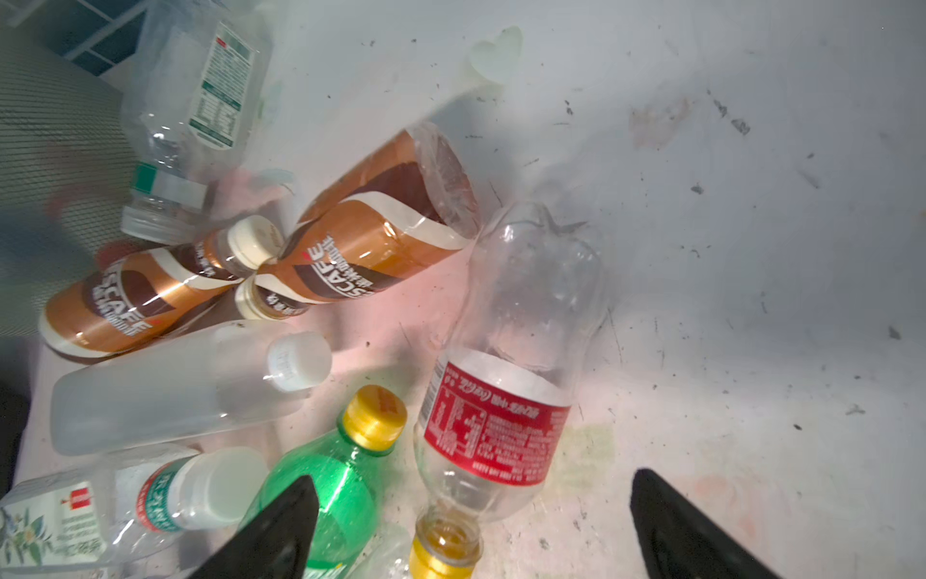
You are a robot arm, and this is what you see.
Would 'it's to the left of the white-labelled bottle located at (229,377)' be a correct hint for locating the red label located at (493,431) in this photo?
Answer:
No
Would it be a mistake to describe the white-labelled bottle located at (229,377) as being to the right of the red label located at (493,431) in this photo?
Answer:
Yes
